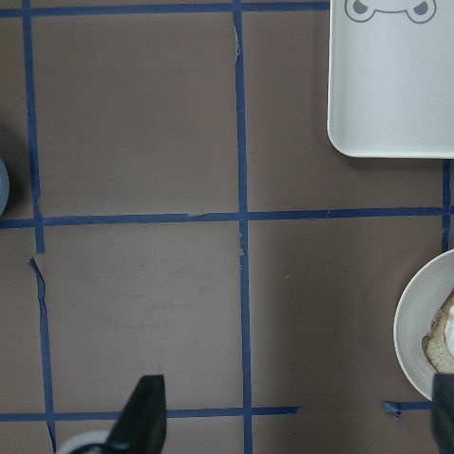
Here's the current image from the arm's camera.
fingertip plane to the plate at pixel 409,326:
0.352m.
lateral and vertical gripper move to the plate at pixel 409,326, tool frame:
Right by 0.160m, down by 0.099m.
